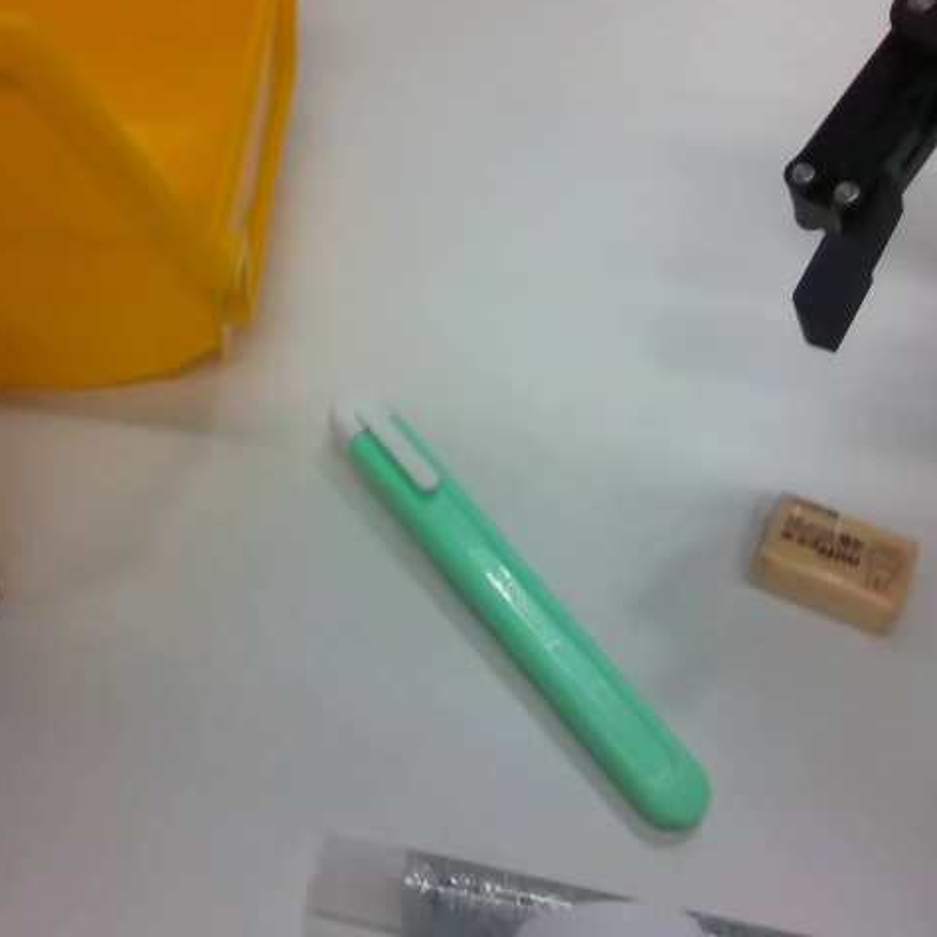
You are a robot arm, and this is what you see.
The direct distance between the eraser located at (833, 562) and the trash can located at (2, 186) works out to 20.3 cm.
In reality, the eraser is 2.3 cm wide.
